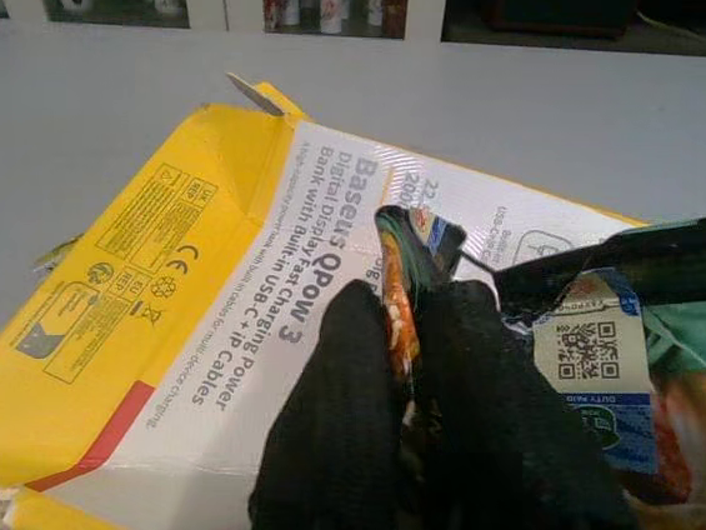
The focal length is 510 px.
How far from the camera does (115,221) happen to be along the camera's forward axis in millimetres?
124

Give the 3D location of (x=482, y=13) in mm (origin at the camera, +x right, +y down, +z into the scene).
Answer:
(235, -458, 907)

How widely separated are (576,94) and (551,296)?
262 millimetres

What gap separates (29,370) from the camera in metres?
0.10

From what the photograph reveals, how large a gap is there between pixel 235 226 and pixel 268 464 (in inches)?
2.97

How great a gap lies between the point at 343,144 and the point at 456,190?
3.2 centimetres

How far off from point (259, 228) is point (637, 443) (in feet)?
0.32

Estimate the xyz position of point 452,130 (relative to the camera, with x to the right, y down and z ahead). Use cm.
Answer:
(5.3, -7.2, 26.8)

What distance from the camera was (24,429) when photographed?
0.309 feet

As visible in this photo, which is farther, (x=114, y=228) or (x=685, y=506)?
(x=114, y=228)

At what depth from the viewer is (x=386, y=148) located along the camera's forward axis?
0.13 m

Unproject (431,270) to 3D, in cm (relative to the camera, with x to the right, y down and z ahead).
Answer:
(1.6, 0.1, 10.7)

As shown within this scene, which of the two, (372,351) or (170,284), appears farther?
(170,284)

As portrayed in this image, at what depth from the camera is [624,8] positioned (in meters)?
0.84

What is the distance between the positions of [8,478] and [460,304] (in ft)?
0.28

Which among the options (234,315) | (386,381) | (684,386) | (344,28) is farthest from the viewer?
(344,28)

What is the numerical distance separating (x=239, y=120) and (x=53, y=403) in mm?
83

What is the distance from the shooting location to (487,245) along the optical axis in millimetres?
118

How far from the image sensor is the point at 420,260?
0.346ft

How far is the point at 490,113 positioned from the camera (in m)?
0.29

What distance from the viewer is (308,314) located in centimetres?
11.6

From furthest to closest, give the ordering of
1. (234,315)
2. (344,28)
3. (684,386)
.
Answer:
(344,28)
(234,315)
(684,386)

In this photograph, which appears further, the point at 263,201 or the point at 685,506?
the point at 263,201
